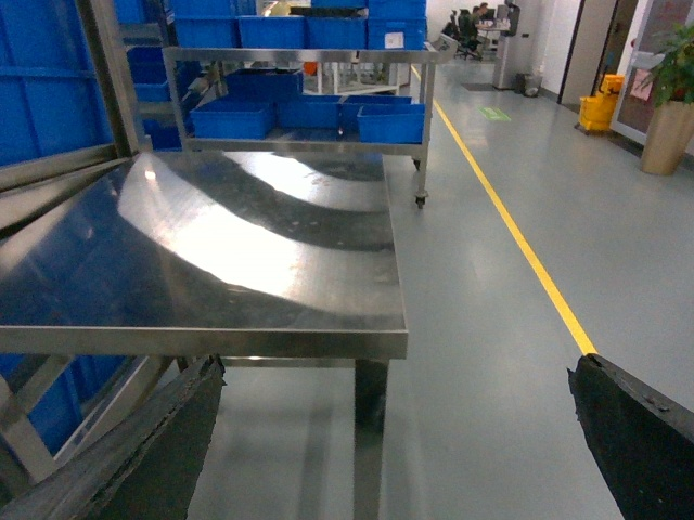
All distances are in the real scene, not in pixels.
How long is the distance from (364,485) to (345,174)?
1.780ft

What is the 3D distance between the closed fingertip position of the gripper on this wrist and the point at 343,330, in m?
0.33

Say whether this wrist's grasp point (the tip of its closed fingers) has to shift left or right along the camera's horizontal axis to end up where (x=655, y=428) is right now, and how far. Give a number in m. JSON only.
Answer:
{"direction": "right", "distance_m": 0.044}

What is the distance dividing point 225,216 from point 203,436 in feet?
2.05

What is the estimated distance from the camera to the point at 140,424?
0.07 metres

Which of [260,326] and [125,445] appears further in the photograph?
[260,326]

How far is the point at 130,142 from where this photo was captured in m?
0.95

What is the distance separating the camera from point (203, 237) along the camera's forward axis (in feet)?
2.02

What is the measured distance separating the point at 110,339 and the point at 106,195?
41.3 cm

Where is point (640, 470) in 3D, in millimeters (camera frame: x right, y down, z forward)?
(52, 37, 80)

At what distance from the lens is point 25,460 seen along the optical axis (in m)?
0.60

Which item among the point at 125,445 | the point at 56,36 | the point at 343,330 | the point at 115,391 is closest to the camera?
the point at 125,445

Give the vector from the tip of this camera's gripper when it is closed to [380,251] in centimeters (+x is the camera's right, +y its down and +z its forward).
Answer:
(2.4, -4.6, 47.6)

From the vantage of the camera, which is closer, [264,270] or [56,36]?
[264,270]

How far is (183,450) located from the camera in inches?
3.21

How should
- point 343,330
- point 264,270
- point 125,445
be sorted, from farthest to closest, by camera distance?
point 264,270 → point 343,330 → point 125,445

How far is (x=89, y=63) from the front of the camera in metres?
0.91

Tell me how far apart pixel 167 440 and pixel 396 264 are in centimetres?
47.8

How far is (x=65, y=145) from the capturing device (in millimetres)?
858

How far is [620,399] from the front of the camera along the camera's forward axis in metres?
0.08

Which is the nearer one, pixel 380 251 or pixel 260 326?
pixel 260 326

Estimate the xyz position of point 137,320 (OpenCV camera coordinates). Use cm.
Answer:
(-22.6, 5.3, 45.0)

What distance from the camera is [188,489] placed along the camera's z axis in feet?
0.28

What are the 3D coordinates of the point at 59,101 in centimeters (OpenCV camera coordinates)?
(-56.9, -32.4, 83.4)

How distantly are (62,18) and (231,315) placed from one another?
77.7 cm

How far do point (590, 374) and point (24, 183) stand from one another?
2.853ft

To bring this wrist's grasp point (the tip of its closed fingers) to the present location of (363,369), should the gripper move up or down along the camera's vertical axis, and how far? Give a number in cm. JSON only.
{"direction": "down", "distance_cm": 8.5}
